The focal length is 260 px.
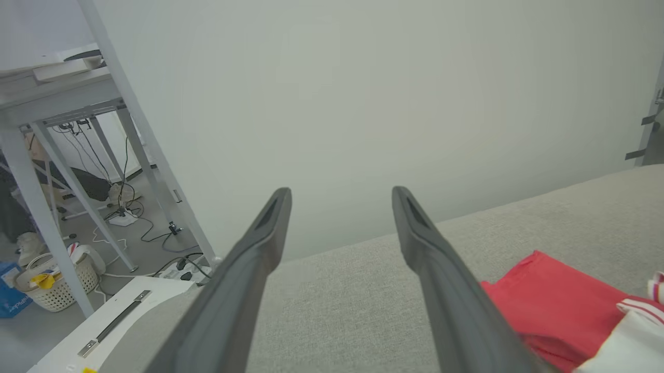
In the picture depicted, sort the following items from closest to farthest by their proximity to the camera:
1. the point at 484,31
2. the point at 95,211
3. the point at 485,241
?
the point at 485,241 → the point at 484,31 → the point at 95,211

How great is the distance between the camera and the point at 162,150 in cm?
51.7

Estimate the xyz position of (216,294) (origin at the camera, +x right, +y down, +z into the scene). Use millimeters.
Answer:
(-29, 30, 64)

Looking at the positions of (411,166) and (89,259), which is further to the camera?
(89,259)

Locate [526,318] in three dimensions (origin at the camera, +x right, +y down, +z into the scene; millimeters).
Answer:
(173, 124, 213)

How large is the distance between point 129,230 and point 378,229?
4.804 ft

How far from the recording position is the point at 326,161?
0.545 metres

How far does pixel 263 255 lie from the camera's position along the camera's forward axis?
8.0 cm

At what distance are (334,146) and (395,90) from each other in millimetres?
164

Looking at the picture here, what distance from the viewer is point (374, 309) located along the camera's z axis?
11.16 inches

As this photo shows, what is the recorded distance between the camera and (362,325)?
27.0 centimetres

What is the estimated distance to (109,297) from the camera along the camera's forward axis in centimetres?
90.5

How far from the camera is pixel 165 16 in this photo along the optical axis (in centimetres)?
42.1

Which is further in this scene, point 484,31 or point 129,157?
point 129,157

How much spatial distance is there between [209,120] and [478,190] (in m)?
0.615

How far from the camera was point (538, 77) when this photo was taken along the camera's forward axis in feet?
1.626

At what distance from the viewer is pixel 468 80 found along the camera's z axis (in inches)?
19.30

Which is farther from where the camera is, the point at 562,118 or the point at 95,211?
the point at 95,211

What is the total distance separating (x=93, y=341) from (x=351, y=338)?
2.174 feet

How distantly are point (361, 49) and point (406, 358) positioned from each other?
465 mm

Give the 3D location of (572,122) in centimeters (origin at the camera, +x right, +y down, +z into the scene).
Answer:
(54.0, -12.5, 54.0)

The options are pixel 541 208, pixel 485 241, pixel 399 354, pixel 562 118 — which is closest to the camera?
pixel 399 354

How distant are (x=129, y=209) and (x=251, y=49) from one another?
158.3cm
